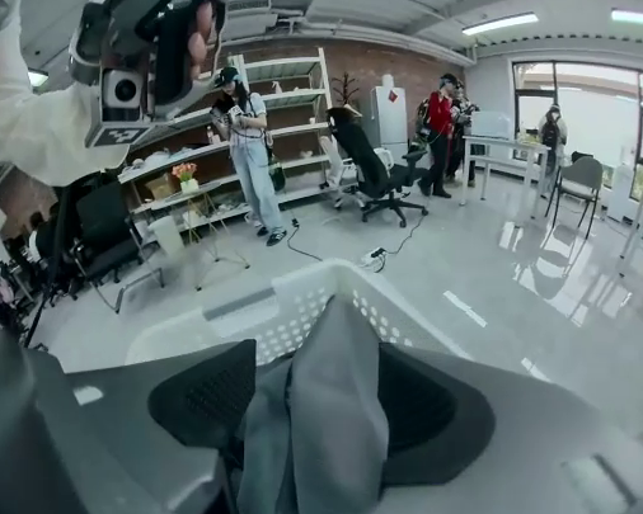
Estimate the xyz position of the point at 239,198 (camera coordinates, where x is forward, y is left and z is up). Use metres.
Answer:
(2.665, 1.218, 0.866)

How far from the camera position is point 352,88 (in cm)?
253.6

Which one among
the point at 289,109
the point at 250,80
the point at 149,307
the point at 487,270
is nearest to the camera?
the point at 487,270

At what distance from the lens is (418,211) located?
6.404 feet

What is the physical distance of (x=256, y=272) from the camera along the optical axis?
5.013 ft

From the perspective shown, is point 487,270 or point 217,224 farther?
point 217,224

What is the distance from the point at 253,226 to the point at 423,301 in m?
2.034

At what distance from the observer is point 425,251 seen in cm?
137.0

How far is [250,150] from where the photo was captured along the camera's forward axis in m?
1.540

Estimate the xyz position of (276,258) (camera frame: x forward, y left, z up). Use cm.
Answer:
(164.1, 39.0, -1.1)

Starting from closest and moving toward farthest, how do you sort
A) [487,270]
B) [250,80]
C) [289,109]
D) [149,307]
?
1. [487,270]
2. [149,307]
3. [250,80]
4. [289,109]

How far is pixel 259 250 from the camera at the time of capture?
1.801 meters

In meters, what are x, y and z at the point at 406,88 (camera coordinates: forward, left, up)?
(2.731, -1.595, 3.166)

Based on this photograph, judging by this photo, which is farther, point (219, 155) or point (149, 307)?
point (219, 155)

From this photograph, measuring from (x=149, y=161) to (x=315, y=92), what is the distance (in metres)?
2.279

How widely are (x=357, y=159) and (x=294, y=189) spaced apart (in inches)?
61.41

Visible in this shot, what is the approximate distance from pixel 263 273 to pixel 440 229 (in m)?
1.602

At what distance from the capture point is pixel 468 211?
5.942ft

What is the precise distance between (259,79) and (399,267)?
119.25 inches

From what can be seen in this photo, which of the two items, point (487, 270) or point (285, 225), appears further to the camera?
point (285, 225)

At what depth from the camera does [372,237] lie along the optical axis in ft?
5.419

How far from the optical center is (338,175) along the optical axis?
202.5cm

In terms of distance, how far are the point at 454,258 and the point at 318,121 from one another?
2.689m
